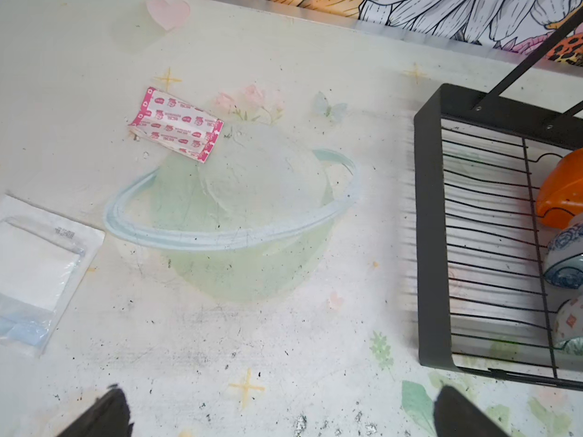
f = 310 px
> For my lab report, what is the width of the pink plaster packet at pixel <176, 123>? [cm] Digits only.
5.5
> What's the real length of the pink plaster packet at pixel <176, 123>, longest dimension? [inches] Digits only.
3.5
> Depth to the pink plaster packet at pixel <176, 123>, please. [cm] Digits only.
34.8
